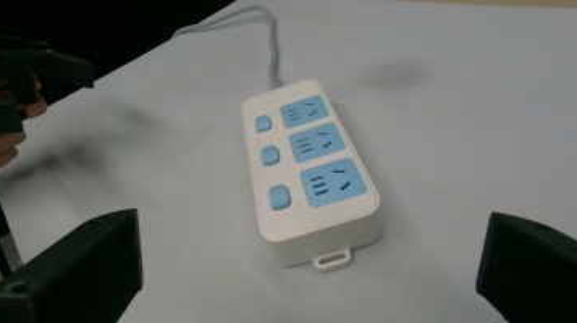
- Jaw opening for the power strip?
- roughly 70 millimetres
